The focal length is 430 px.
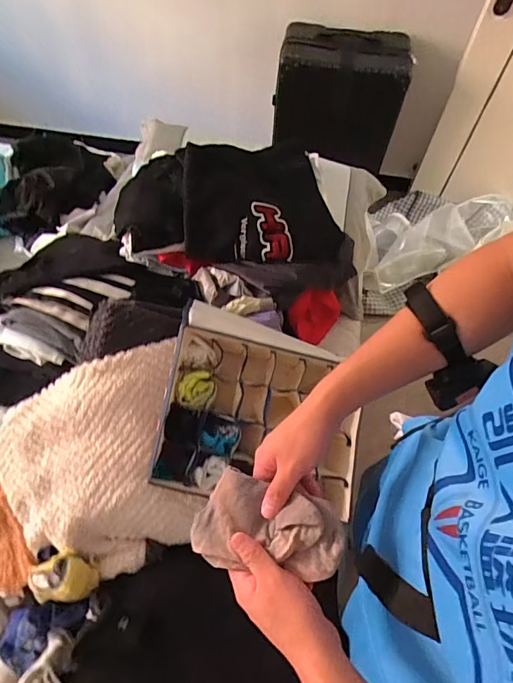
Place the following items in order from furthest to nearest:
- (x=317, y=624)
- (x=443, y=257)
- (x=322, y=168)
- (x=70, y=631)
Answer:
(x=443, y=257) > (x=322, y=168) > (x=70, y=631) > (x=317, y=624)

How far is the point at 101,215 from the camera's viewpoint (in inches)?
45.37

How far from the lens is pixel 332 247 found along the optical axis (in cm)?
98.0

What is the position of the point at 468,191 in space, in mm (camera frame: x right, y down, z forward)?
(888, -628, 1796)

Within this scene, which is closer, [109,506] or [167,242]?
[109,506]

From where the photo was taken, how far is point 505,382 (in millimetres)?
283

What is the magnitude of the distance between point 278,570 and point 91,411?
1.464ft

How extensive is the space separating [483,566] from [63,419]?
0.662 metres

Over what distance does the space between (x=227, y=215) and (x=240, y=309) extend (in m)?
0.208

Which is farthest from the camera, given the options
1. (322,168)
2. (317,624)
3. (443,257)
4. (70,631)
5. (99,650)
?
(443,257)

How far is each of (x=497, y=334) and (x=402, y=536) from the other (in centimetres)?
21.6

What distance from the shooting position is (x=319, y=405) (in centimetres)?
43.7

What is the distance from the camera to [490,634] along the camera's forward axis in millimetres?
245

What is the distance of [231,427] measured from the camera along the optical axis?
0.684m

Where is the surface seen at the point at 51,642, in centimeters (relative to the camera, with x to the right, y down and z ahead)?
(-31.1, 45.6, 64.8)

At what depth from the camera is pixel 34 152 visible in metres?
1.247

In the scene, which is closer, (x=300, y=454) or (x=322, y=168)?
(x=300, y=454)

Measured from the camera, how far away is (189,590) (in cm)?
67.4

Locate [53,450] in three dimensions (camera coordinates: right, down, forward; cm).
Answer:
(-34.5, 18.5, 72.6)

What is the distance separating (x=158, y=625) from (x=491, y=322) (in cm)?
60.2

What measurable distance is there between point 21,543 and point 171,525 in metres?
0.270

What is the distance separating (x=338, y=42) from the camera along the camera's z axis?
1.441 meters

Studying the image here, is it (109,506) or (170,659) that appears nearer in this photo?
(170,659)
